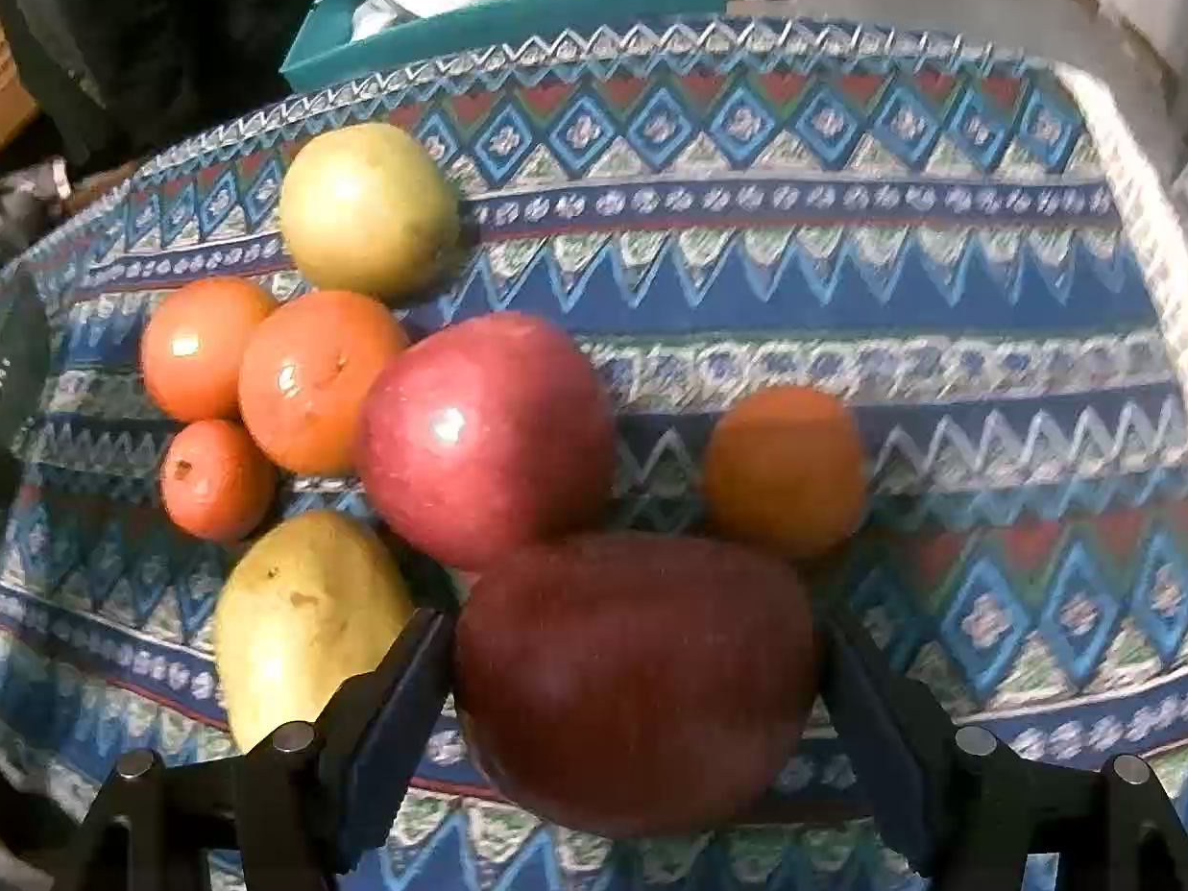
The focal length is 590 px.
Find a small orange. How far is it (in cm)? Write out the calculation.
Pixel: (785, 468)
Opposite edges: (708, 441), (866, 496)
Span in pixels = sqrt((866 - 708)**2 + (496 - 441)**2) = 167 px
Physical span ~ 4.4 cm
Depth = focal length * physical span / span in pixels = 590 * 4.4 / 167 = 15.5 cm
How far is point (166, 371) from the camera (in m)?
0.17
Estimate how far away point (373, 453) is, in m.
0.14
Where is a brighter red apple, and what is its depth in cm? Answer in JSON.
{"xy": [487, 439], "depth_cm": 13.1}
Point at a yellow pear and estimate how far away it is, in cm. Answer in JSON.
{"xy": [304, 616], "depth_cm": 12.5}
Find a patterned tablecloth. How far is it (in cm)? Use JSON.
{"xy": [852, 252], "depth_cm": 20.2}
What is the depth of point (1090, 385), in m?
0.16
